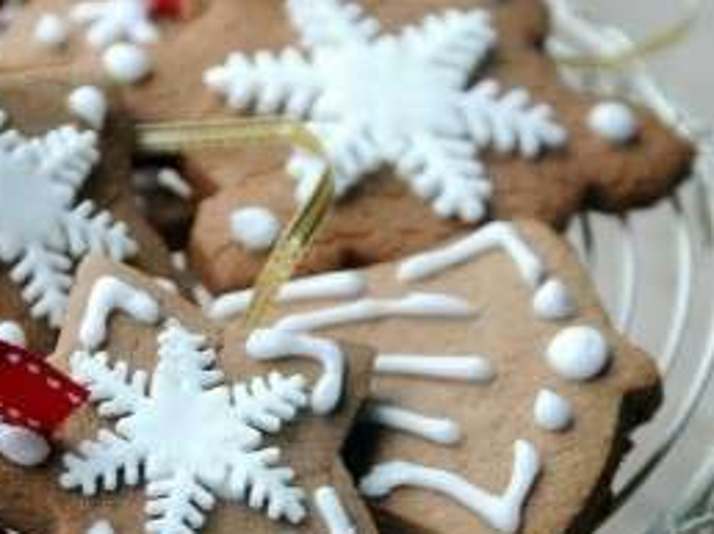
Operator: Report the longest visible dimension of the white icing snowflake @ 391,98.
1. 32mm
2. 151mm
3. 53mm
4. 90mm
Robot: 3
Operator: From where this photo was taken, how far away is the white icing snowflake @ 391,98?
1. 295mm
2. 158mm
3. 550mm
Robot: 3
